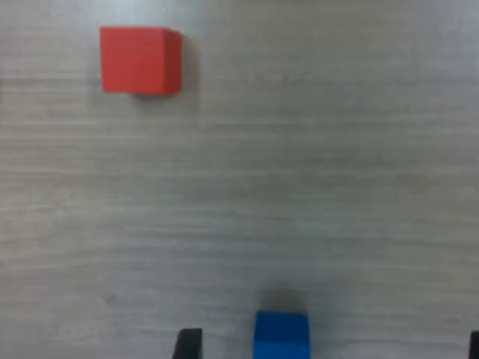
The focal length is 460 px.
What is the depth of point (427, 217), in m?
0.205
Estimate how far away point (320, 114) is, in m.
0.199
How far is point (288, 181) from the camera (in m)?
0.208
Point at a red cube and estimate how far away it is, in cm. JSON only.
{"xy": [141, 59], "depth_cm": 17.5}
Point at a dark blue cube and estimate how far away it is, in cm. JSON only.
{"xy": [281, 335], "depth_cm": 20.6}
